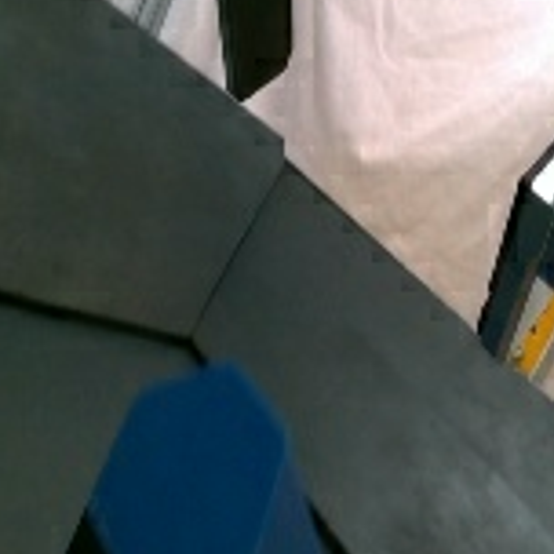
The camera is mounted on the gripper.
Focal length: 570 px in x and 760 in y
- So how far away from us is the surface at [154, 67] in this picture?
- about 52.7 cm
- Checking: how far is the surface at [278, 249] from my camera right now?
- about 57.7 cm
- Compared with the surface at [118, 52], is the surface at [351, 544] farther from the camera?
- no
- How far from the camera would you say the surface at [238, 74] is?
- about 15.0 cm
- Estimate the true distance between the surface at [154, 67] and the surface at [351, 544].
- about 35.1 cm
